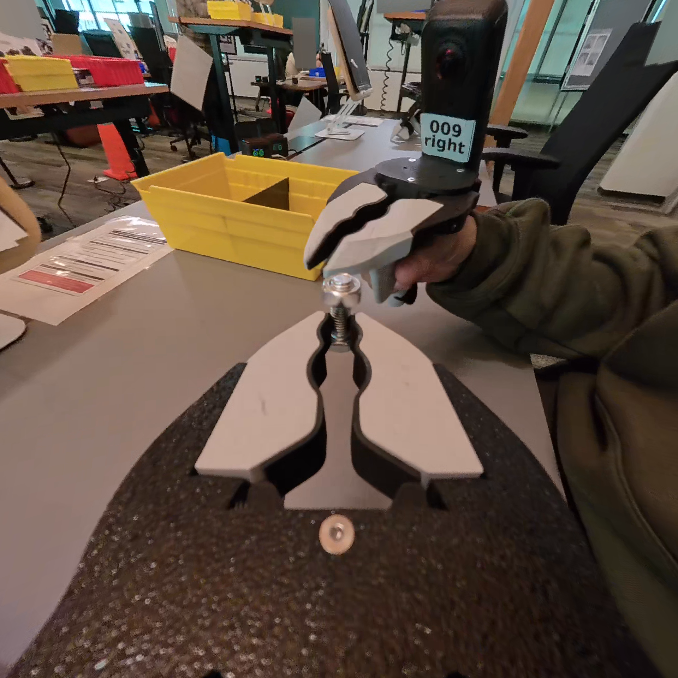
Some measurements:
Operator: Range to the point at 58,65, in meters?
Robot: 1.311 m
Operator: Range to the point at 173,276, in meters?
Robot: 0.421 m
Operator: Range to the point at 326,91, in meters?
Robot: 4.362 m
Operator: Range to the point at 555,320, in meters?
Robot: 0.280 m
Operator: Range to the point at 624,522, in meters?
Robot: 0.183 m
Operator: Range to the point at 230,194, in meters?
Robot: 0.583 m
